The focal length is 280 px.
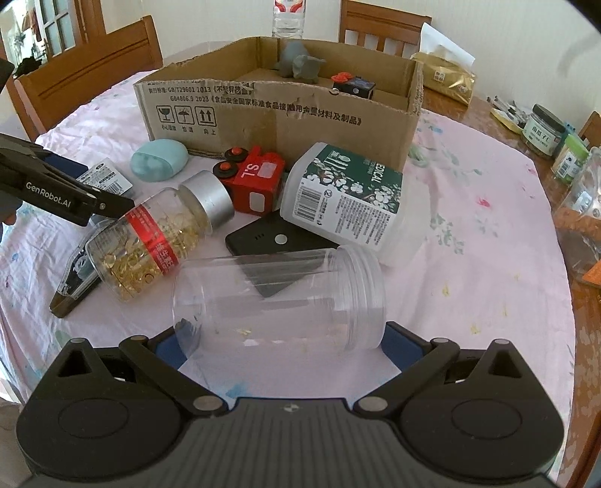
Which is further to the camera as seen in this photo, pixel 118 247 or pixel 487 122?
pixel 487 122

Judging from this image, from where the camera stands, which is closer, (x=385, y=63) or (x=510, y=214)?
(x=510, y=214)

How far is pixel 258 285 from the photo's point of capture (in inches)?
4.52

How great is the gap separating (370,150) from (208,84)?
5.24 inches

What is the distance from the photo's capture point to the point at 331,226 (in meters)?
0.156

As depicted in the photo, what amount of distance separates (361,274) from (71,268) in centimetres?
19.6

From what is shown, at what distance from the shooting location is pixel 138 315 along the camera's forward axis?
0.502 feet

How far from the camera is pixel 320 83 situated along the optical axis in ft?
1.114

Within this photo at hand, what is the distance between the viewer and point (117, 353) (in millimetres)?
76

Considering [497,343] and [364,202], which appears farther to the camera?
[364,202]

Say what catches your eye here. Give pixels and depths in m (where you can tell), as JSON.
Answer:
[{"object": "clear plastic jar", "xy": [278, 300]}, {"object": "red toy car", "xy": [255, 184], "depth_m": 0.181}, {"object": "silver cap", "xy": [213, 199], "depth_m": 0.163}, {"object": "green label", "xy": [346, 199], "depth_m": 0.144}]

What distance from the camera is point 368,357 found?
143mm

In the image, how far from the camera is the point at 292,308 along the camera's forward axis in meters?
0.113

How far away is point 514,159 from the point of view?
28.3 cm

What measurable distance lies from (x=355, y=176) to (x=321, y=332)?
0.089 meters

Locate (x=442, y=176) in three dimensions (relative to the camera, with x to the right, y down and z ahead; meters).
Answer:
(0.150, -0.081, 0.239)

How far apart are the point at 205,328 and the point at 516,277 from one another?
22.7cm

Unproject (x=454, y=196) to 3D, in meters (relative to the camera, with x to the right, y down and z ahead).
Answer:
(0.151, -0.057, 0.222)
